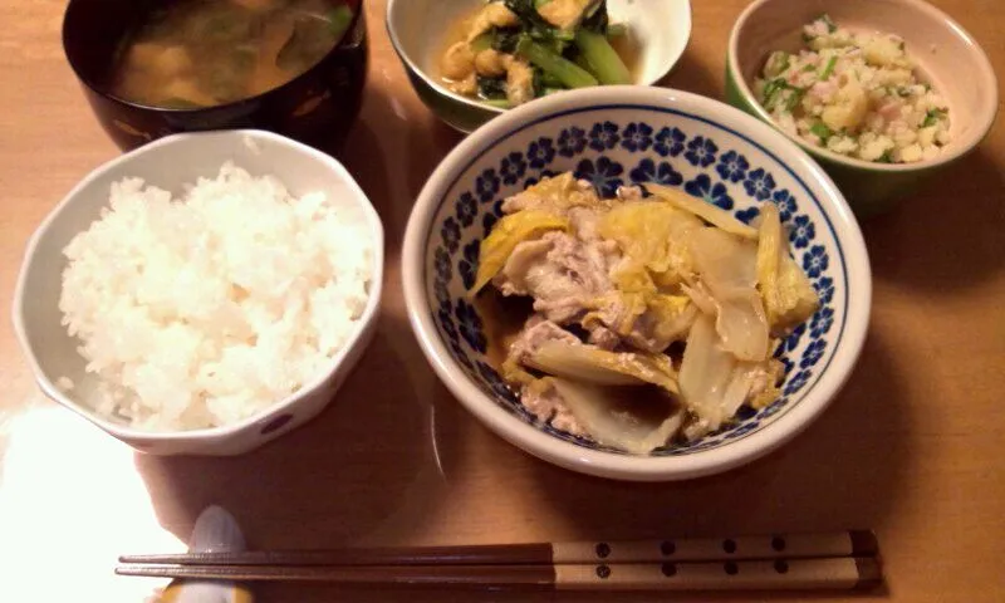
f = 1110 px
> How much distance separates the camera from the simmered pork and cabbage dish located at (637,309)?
That's 13.2 in.
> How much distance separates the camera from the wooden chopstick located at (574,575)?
That's 12.9 in.
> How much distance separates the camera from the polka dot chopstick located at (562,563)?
That's 13.0 in.
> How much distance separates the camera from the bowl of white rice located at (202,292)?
That's 13.8 in.
